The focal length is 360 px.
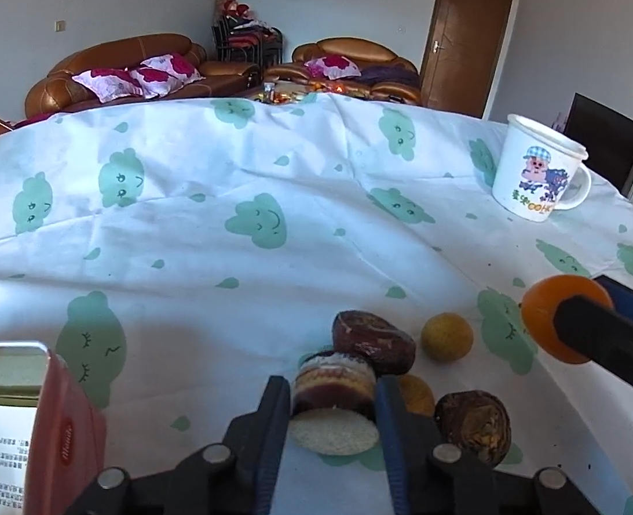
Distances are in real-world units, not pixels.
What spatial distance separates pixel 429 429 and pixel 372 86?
11.279 ft

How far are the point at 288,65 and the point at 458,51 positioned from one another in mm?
1987

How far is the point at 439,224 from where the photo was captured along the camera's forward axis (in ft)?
0.95

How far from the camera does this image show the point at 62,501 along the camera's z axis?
0.230 ft

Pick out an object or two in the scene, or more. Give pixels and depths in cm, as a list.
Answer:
- layered cake [336, 385]: 11.4 cm
- desk [237, 260]: 22.2 cm

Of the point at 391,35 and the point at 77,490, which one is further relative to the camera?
the point at 391,35

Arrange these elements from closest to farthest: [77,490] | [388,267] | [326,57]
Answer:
[77,490], [388,267], [326,57]

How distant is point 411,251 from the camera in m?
0.24

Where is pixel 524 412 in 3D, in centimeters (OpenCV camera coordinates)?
(10.8, 7.8, 14.8)

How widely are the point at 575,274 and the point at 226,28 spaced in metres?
4.29

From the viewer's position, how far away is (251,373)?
0.513ft

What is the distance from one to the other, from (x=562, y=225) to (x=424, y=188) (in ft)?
0.59

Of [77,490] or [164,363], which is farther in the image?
[164,363]

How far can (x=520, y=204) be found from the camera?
1.095 feet

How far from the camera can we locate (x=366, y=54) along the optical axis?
3.32m

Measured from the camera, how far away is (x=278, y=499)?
11.0 centimetres

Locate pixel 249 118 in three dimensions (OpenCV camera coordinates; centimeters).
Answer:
(-6.3, -13.2, 31.4)

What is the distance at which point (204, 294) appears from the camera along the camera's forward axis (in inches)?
7.62
